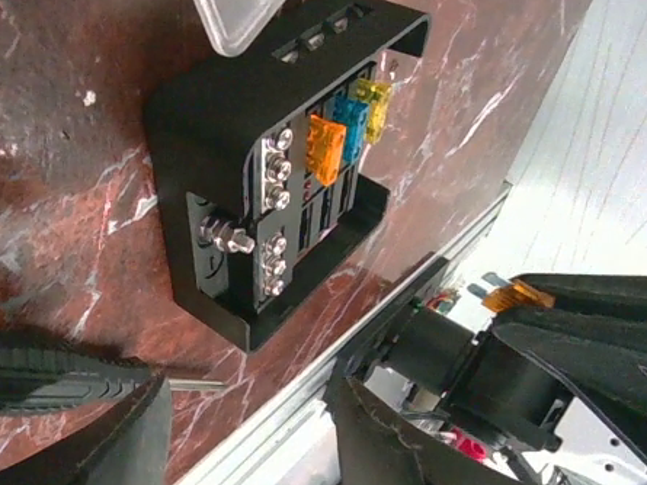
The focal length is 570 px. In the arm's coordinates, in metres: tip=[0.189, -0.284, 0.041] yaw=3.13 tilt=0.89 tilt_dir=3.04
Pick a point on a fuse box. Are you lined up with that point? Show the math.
Fuse box: pixel (258, 134)
Spot straight below the gripper: (113, 296)
Offset right in the picture ≈ 0.028 m
Offset up in the picture ≈ 0.054 m
Picture right, in the arm's axes = (cos(yaw), sin(yaw)) = (cos(3.13), sin(3.13)) = (-1.000, 0.012)
Picture up, in the arm's axes = (-sin(yaw), cos(yaw)) = (-0.012, -1.000)
Move = offset right × picture right + offset up × picture up = 0.028 × (-1.000, 0.012) + 0.054 × (-0.012, -1.000) = (-0.029, -0.054) m
Target = tip + move = (0.189, -0.284) + (-0.029, -0.054) = (0.160, -0.338) m
Length of the move = √((-0.029)² + (-0.054)²) = 0.061 m
Lined up (within 0.02 m)? 0.061 ≥ 0.02, so no
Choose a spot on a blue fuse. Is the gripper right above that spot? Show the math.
Blue fuse: pixel (351, 112)
Spot straight below the gripper: (113, 296)
Offset right in the picture ≈ 0.073 m
Offset up in the picture ≈ 0.035 m
Picture right, in the arm's axes = (cos(yaw), sin(yaw)) = (cos(3.13), sin(3.13)) = (-1.000, 0.012)
Picture up, in the arm's axes = (-sin(yaw), cos(yaw)) = (-0.012, -1.000)
Move = offset right × picture right + offset up × picture up = 0.073 × (-1.000, 0.012) + 0.035 × (-0.012, -1.000) = (-0.073, -0.034) m
Target = tip + move = (0.189, -0.284) + (-0.073, -0.034) = (0.116, -0.318) m
Length of the move = √((-0.073)² + (-0.034)²) = 0.081 m
Lined up (within 0.02 m)? 0.081 ≥ 0.02, so no
